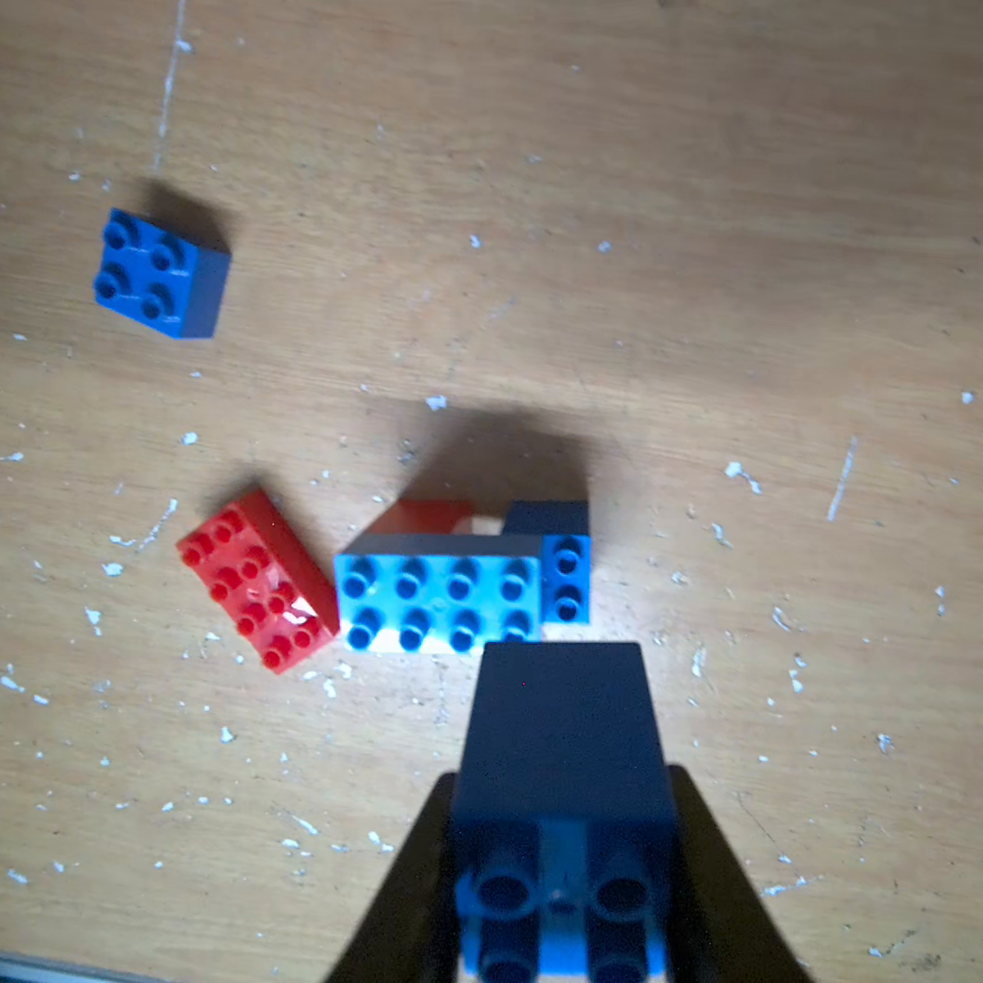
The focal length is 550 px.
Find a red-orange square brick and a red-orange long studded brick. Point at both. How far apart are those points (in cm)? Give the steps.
Red-orange square brick: at (428, 515), depth ≈ 21.0 cm
Red-orange long studded brick: at (255, 579), depth ≈ 21.3 cm
Difference across the image ≈ 7.1 cm
Depth difference = 21.3 - 21.0 = 0.3 cm
Straight-line distance = sqrt(difference across the image^2 + depth difference^2) = sqrt(7.1^2 + 0.3^2) = 7.1 cm
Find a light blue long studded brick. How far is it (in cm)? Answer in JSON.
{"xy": [441, 595], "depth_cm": 16.9}
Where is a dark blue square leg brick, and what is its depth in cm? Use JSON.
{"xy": [566, 584], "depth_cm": 18.7}
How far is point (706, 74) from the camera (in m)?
0.18
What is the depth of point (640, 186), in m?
0.19
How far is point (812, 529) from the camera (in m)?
0.22
